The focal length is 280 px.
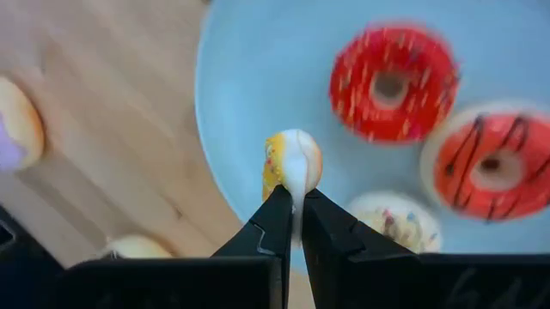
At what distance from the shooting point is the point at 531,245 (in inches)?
5.13

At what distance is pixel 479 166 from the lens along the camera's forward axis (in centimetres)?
10.8

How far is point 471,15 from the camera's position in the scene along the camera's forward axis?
11.1cm

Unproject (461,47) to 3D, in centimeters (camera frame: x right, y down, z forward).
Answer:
(7.9, -4.5, 11.6)

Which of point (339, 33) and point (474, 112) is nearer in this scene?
point (474, 112)

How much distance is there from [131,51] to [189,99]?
0.051 m

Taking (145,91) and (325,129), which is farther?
(145,91)

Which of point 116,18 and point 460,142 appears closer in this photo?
point 460,142

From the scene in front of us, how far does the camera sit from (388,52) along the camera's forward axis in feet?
0.351

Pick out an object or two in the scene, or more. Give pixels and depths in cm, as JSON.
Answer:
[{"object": "yellow mini donut", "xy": [290, 163], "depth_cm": 10.4}, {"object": "red mini donut", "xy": [394, 81], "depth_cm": 11.3}]

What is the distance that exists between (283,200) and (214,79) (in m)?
0.088

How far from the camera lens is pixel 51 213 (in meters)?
0.278

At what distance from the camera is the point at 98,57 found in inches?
7.52

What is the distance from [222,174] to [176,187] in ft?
0.193

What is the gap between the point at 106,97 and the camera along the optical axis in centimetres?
20.0

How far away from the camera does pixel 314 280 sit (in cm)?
8.4

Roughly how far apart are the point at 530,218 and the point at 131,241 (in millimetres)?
248

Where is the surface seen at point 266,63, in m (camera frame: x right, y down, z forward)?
(-0.003, -0.047, 0.146)
